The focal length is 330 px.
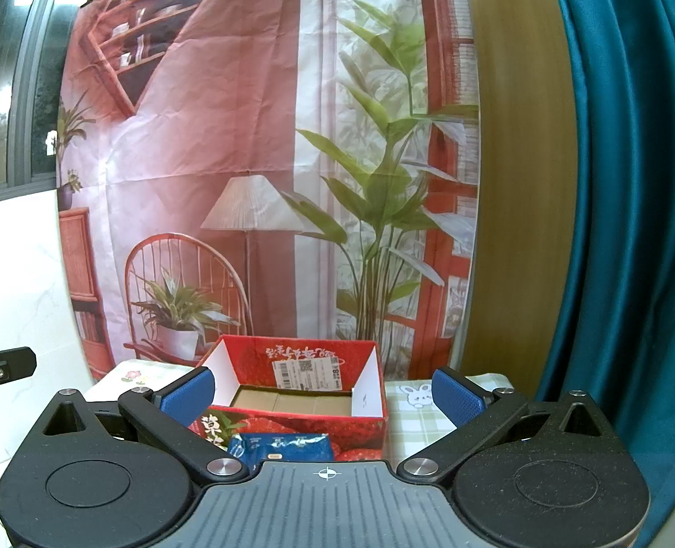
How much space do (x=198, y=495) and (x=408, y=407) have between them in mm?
644

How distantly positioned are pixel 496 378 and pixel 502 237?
0.330 meters

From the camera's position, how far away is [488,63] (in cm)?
60.2

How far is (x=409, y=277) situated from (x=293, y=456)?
482 mm

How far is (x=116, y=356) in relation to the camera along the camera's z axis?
92.7 cm

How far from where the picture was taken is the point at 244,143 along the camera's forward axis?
69.7 cm

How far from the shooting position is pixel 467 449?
61 mm

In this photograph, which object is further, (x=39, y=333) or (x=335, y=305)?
(x=39, y=333)

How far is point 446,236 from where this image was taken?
70.3cm

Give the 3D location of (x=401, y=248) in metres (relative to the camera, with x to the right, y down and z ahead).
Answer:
(0.142, -0.056, 0.731)

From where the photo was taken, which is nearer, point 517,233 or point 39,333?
point 517,233

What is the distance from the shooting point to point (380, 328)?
2.626 feet

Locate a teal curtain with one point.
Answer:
[630, 202]

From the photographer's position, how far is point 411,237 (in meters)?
0.719

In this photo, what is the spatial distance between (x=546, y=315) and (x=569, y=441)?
0.818m

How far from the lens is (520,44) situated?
0.570 meters

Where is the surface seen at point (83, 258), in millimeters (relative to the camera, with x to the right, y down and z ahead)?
(-816, -61, 856)

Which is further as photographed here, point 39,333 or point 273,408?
point 39,333

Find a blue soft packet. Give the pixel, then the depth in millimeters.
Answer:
(281, 446), 389 millimeters
